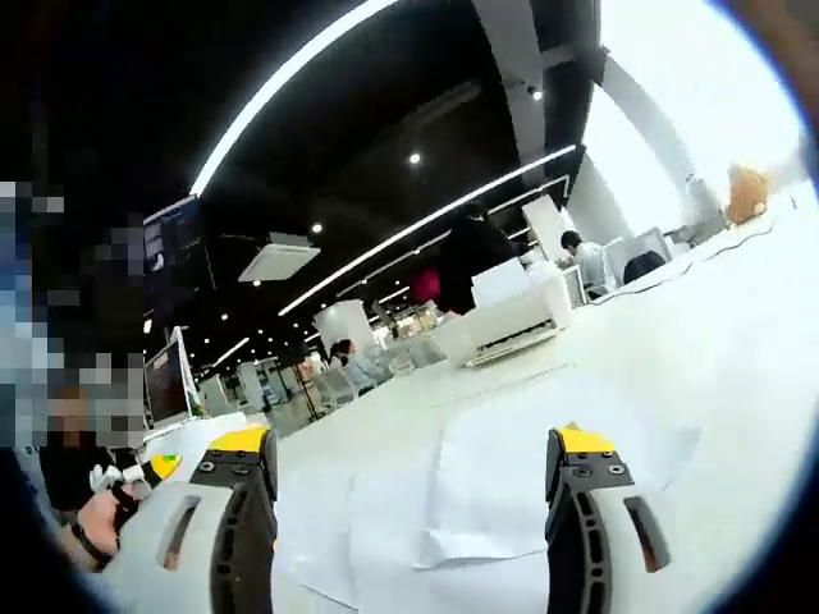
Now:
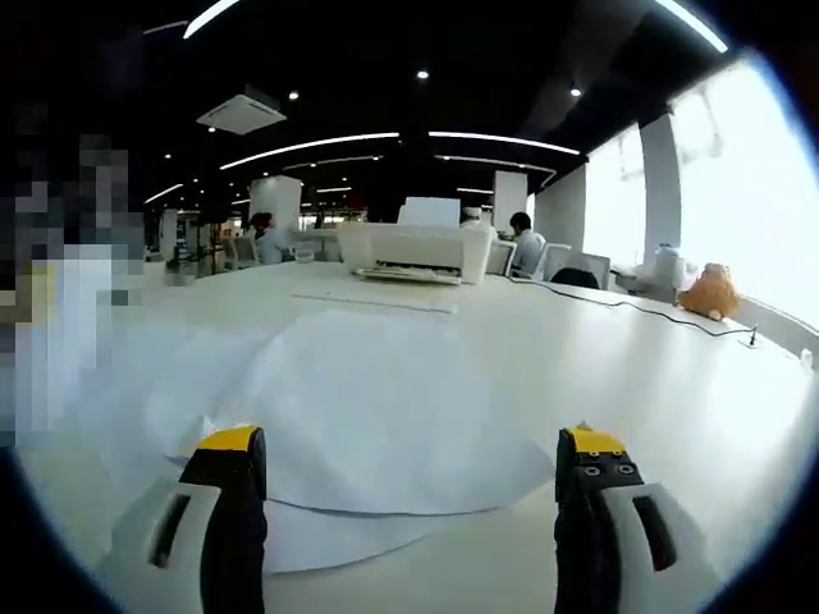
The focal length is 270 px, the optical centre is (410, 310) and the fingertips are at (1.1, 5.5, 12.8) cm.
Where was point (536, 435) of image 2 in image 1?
[686, 420]
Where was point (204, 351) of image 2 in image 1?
[382, 482]
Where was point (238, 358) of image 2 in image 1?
[424, 477]
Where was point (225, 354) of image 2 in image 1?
[406, 477]
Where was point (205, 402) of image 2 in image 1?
[416, 518]
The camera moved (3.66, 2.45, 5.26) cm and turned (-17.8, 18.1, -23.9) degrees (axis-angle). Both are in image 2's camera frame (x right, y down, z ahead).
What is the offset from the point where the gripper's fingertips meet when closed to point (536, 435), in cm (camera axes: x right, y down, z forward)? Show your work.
Match in image 1: (686, 420)
Lens distortion: too large to triangulate
Estimated depth ≈ 14.1 cm
Right of the camera ≈ 7.8 cm
Down from the camera ≈ 7.8 cm
From the fingertips = (right, down, depth) - fingertips = (7.8, 7.8, 14.1) - (1.1, 5.5, 12.8) = (6.7, 2.3, 1.3) cm
Would the fingertips close on that exact spot? no
